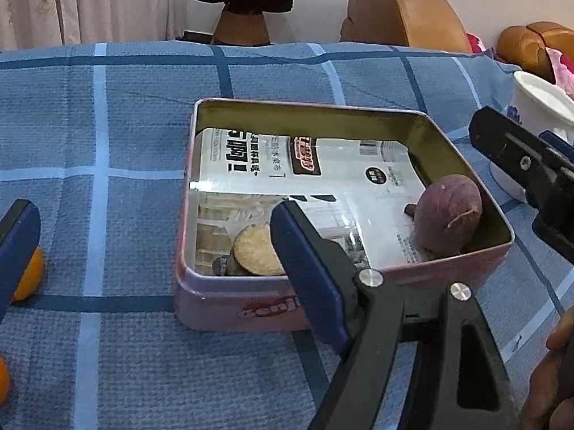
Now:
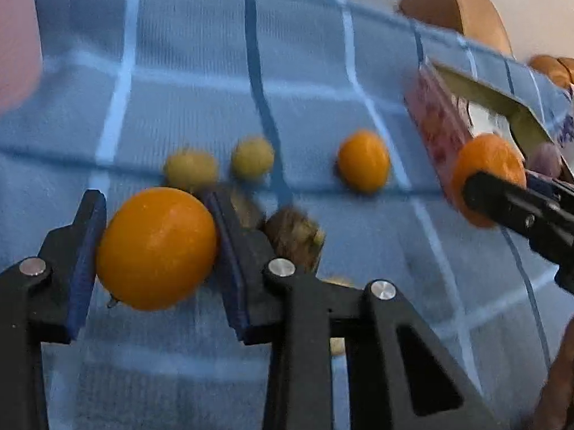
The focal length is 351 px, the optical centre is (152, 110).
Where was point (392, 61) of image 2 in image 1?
[172, 111]
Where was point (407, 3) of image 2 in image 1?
[352, 15]
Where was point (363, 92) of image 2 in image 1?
[109, 163]
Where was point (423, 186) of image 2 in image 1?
[128, 295]
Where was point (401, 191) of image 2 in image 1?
[75, 303]
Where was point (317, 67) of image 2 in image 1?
[52, 142]
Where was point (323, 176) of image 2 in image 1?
out of view
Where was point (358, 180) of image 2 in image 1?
out of view
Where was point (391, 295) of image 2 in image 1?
on the gripper
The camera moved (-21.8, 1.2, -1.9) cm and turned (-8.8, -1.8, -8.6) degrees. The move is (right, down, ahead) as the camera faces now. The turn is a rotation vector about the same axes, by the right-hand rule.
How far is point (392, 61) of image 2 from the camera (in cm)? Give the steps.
In image 1: (172, 111)
Lens distortion: too large to triangulate
Depth by eye: about 29.5 cm
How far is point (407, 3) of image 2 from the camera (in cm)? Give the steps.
In image 1: (352, 15)
Lens distortion: too large to triangulate
Depth by eye: about 156.4 cm
